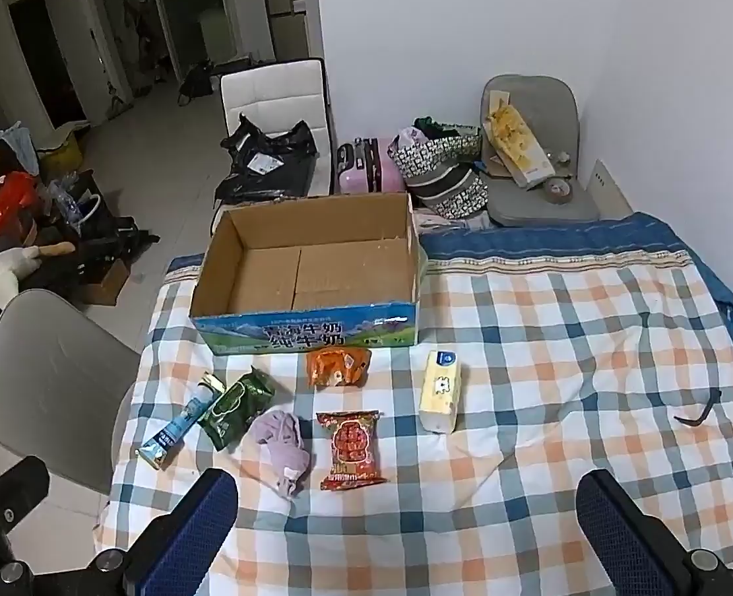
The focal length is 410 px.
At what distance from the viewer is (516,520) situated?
1.438ft

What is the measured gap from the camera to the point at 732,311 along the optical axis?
1.888ft

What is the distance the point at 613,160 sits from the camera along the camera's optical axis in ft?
3.808

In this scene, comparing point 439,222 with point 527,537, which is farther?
point 439,222

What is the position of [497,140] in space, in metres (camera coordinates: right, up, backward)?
(0.452, 0.577, -1.335)

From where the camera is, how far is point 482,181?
1395 mm

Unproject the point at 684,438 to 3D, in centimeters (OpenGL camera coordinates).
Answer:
(51.1, -21.0, -47.8)

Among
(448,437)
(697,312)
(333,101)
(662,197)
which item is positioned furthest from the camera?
(333,101)

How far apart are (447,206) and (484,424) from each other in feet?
3.229

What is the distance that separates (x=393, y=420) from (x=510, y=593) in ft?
0.934

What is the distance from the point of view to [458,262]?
0.727 metres

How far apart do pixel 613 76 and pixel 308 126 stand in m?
1.115

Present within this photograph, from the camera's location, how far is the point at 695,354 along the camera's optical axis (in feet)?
1.792

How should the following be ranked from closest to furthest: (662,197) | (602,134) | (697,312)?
1. (697,312)
2. (662,197)
3. (602,134)

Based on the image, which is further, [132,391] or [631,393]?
[132,391]

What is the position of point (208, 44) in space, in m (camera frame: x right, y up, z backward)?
(-1.755, 2.793, -3.557)

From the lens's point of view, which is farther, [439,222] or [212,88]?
[212,88]

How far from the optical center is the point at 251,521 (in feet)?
1.486

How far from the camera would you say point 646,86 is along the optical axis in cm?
86.8

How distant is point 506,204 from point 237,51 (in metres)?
3.685

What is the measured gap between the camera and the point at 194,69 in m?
3.377

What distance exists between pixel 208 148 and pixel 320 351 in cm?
265.6

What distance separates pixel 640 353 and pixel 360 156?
1154 mm
